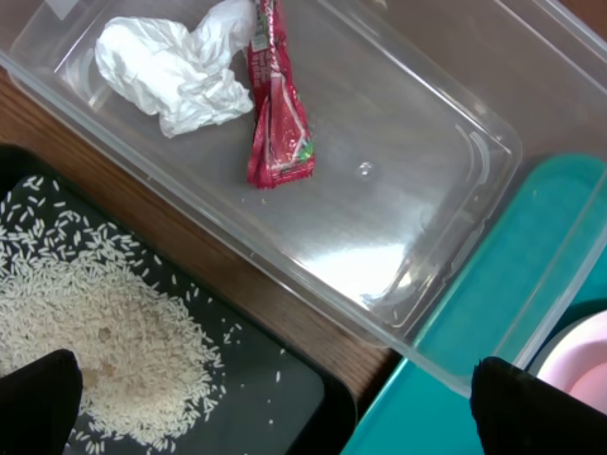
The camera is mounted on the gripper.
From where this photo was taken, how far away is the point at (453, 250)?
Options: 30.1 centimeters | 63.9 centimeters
30.1 centimeters
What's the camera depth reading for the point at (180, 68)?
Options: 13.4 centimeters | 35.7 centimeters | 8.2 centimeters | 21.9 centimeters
21.9 centimeters
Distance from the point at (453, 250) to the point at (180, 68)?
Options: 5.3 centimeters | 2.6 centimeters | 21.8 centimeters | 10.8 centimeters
21.8 centimeters
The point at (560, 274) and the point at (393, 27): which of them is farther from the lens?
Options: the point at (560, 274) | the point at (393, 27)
the point at (393, 27)
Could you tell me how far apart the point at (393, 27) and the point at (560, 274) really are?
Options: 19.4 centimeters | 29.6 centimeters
19.4 centimeters
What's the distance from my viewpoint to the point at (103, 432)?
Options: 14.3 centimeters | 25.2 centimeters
25.2 centimeters
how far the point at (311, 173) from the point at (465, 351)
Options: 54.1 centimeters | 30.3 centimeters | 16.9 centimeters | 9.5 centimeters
16.9 centimeters
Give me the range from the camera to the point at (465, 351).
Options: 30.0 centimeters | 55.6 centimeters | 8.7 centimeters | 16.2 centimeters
30.0 centimeters
